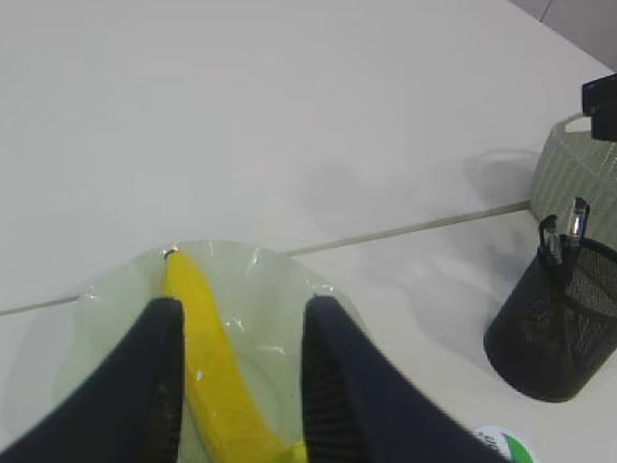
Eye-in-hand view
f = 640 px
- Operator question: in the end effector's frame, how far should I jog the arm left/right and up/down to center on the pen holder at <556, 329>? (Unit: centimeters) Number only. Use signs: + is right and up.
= [+22.8, -20.0]
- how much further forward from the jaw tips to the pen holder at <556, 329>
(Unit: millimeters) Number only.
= 298
